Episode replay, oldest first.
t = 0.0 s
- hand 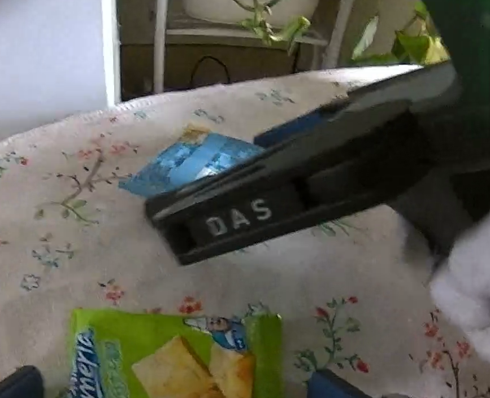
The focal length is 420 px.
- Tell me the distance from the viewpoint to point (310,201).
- approx. 10.9 cm
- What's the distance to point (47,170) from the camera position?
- approx. 21.7 cm
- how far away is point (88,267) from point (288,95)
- approx. 20.8 cm
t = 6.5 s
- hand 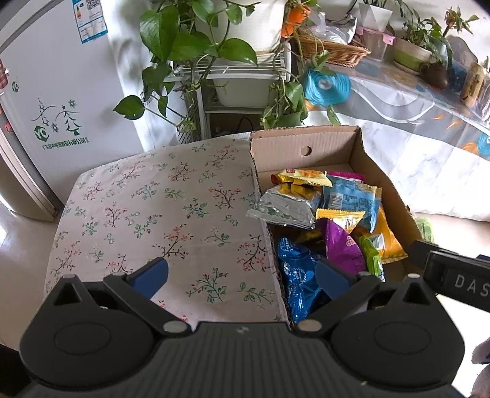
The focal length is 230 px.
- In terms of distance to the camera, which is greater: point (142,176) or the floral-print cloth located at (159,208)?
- point (142,176)
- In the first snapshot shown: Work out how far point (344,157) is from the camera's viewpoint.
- approx. 10.0 cm
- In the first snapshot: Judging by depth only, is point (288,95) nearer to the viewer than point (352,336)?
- no
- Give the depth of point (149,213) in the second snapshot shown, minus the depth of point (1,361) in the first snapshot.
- 21.3 cm
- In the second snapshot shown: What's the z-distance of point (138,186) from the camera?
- approx. 38.7 cm
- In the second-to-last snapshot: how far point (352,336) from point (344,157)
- approx. 9.6 cm
